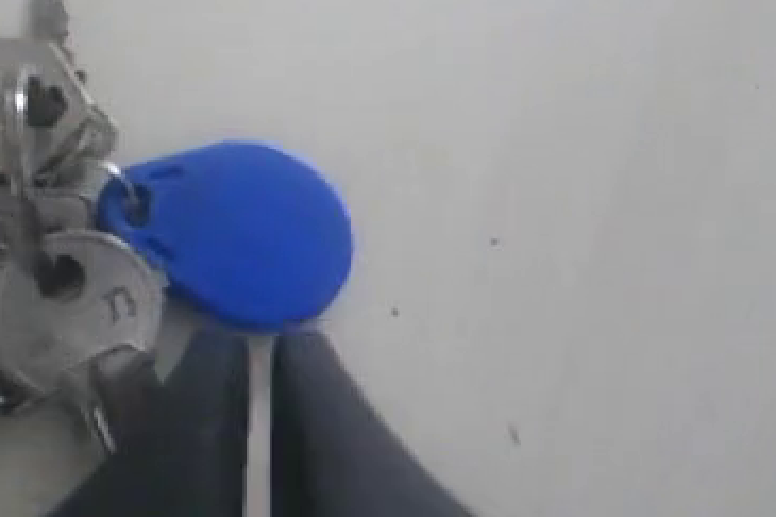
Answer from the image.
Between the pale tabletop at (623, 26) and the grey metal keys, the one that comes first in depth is the grey metal keys.
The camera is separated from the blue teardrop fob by 16 centimetres.
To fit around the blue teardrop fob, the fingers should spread 3 centimetres.
